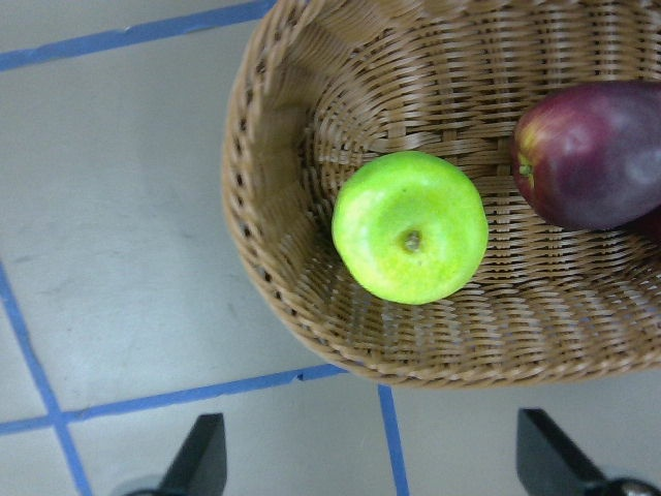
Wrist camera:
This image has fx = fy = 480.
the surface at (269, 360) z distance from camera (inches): 13.3
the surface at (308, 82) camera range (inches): 10.7
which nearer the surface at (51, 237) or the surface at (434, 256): surface at (434, 256)
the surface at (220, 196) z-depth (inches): 12.0
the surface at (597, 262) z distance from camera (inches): 12.4
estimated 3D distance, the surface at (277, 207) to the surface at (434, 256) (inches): 3.7
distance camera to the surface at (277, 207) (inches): 10.8
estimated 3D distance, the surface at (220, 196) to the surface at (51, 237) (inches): 4.5
